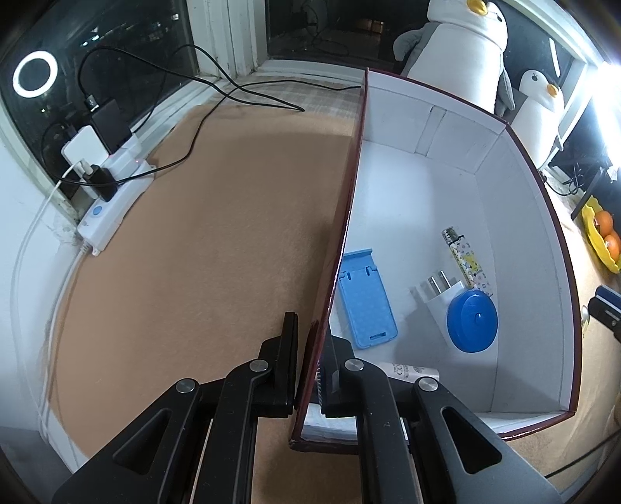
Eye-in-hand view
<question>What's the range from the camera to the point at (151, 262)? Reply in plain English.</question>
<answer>In camera coordinates, the point at (151, 262) has a depth of 197 mm.</answer>
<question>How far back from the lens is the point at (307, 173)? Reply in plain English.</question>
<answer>The depth of the point at (307, 173) is 248 mm.</answer>
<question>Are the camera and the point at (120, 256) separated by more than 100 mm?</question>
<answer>Yes</answer>
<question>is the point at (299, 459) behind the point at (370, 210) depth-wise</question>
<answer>No</answer>
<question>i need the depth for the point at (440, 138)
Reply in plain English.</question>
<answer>The point at (440, 138) sits 241 mm from the camera.</answer>
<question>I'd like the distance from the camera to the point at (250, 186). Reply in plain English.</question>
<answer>In this image, the depth of the point at (250, 186) is roughly 238 mm.</answer>
